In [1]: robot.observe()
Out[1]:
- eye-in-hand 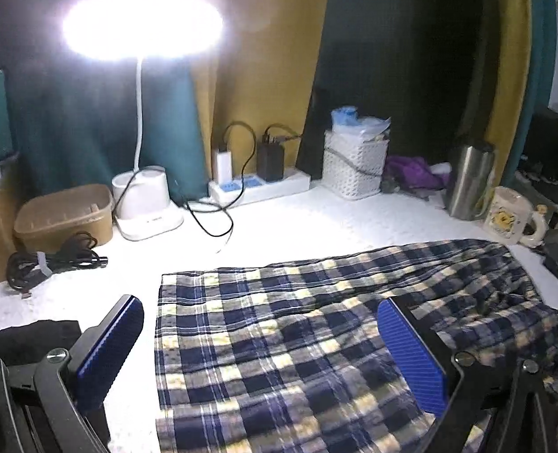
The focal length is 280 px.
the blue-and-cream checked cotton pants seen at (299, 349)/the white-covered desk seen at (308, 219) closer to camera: The blue-and-cream checked cotton pants.
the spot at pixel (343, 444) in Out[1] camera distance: 141 mm.
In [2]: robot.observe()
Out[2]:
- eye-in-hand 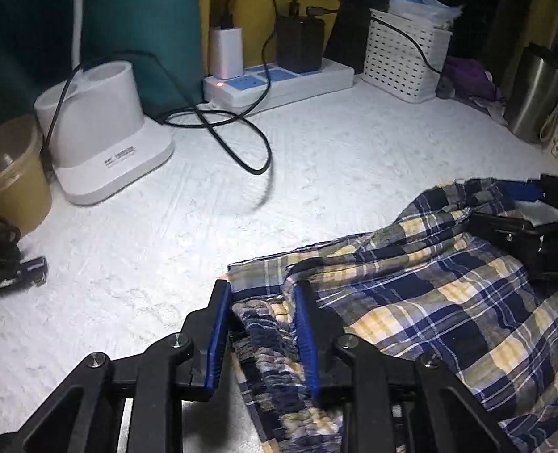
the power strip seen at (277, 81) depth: 258 mm.
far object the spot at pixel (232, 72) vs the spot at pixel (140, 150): The spot at pixel (232, 72).
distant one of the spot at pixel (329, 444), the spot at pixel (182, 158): The spot at pixel (182, 158).
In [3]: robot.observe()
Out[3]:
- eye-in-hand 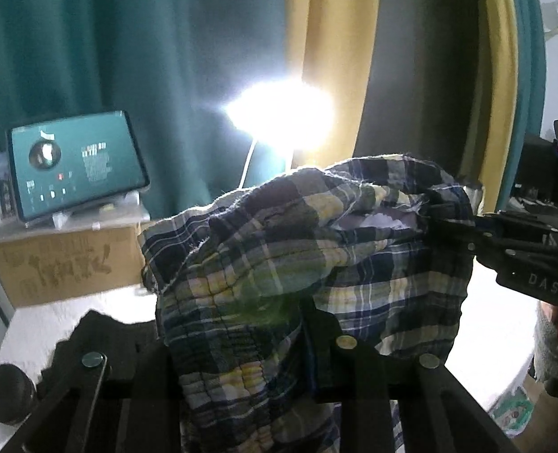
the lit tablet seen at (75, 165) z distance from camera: 341 mm.
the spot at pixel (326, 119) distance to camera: 597 mm.
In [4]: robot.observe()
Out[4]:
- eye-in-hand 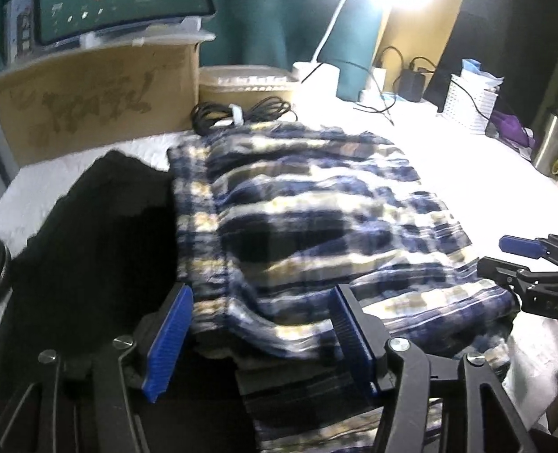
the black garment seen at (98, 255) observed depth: 158 mm.
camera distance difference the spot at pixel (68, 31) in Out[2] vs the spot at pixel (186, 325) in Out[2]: 36 mm.
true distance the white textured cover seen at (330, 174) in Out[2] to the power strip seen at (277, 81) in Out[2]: 130 mm.
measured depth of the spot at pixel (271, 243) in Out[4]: 148 mm.
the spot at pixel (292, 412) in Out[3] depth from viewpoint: 83 mm.
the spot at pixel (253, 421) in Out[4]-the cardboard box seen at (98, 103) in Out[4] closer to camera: The spot at pixel (253, 421) in Out[4].
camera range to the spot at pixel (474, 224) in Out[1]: 456 mm.
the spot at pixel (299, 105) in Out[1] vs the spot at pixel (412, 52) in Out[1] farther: The spot at pixel (412, 52) in Out[1].
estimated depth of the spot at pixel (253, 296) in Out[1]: 286 mm.
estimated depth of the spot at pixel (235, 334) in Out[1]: 246 mm.
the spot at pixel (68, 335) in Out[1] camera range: 197 mm.
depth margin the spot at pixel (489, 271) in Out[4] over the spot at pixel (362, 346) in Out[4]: 109 mm.
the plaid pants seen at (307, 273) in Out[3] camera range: 96 mm.
